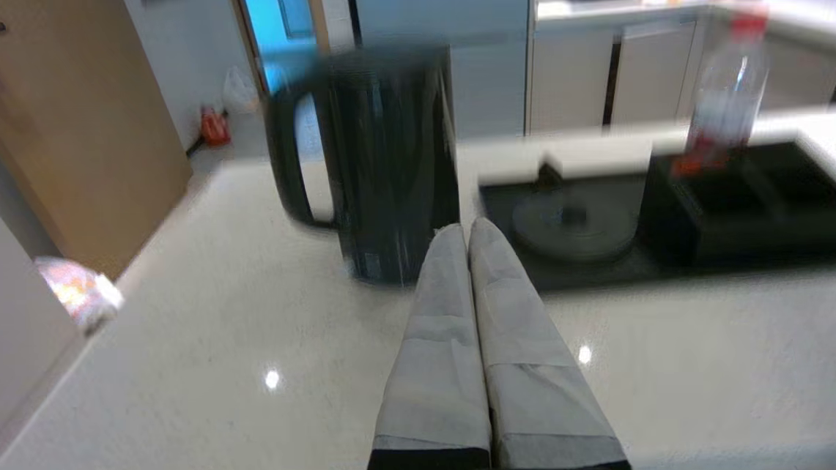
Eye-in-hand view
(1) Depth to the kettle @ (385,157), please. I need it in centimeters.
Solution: 43.0 cm
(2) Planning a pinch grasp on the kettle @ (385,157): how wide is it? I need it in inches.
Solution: 6.8 in
